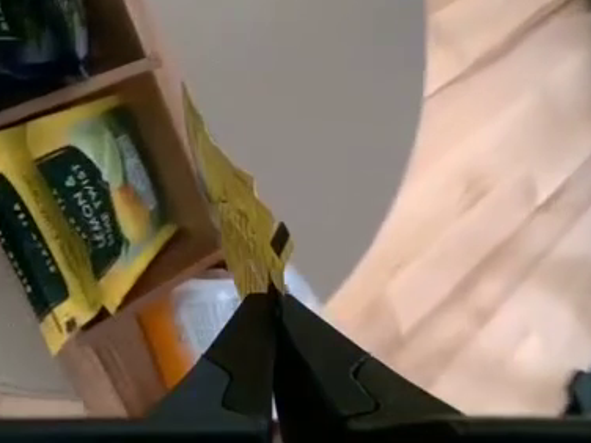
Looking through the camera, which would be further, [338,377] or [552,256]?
[552,256]

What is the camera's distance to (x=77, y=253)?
0.154 m

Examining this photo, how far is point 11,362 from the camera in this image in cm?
19.3

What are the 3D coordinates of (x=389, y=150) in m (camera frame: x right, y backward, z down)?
(0.058, -0.334, -0.045)

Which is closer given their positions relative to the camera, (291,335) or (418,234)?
(291,335)

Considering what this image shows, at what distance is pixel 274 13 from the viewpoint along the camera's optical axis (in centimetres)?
27.1

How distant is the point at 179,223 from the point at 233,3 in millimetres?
123

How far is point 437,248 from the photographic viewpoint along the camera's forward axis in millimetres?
372

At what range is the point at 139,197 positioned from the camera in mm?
186

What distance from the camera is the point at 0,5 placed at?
135 millimetres

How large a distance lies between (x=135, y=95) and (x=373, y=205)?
182mm

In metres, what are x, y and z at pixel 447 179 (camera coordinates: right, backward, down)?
(0.104, -0.375, -0.029)

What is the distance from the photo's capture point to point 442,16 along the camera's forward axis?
363mm

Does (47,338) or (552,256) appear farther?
(552,256)

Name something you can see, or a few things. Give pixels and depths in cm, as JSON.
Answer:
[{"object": "yellow-green sachet", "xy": [230, 212], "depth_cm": 12.1}]

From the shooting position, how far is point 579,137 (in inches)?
19.53

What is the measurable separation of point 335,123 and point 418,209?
0.306ft

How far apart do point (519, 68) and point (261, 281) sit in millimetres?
384
